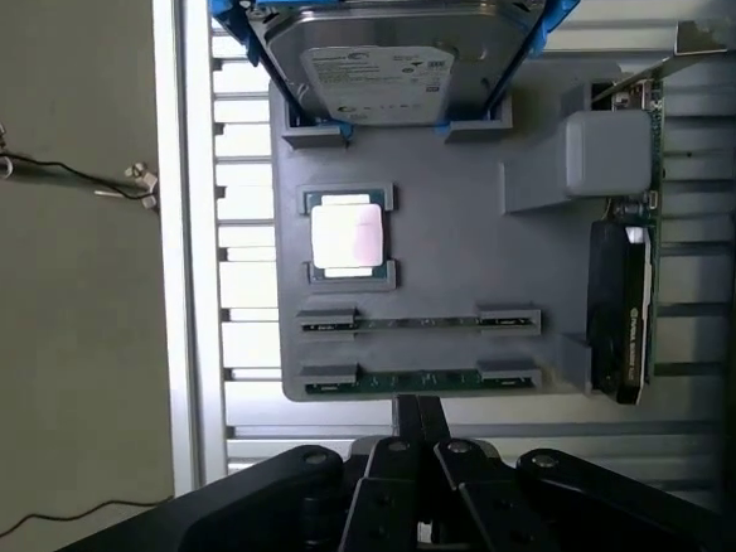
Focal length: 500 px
* **how much farther the processor at column 348, row 235 is than the tall green expansion card at column 626, row 306:** 6.1 cm
* **sensor-to-grey fixture at column 479, row 255 distance:** 31.0 cm
* **the surface at column 103, row 502 vs the surface at column 201, row 382 farther:** the surface at column 103, row 502
* **the surface at column 465, row 245 observed depth:** 31.0 cm
* **the surface at column 576, row 369 camera range:** 28.9 cm
* **the surface at column 713, row 29 z distance from camera:** 29.9 cm
